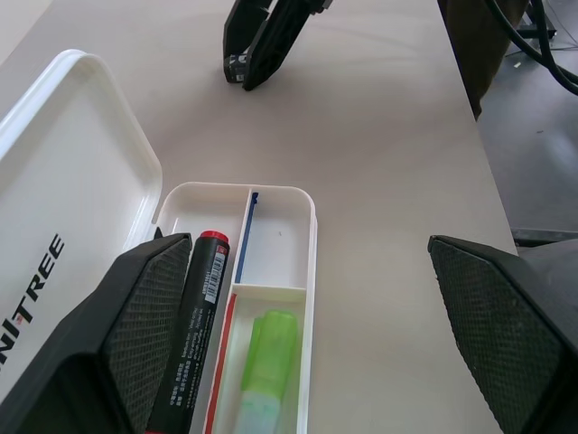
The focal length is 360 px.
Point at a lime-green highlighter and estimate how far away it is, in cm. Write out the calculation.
Location: (264, 362)
Edges: (245, 369), (288, 378)
Size in the image = sqrt((288 - 245)^2 + (378 - 369)^2) = 44 px
True size ≈ 1.9 cm
Depth = focal length * true size / size in the image = 360 * 1.9 / 44 = 15.5 cm
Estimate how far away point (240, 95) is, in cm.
27.7
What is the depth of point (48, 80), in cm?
12.3
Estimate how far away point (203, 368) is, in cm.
15.8
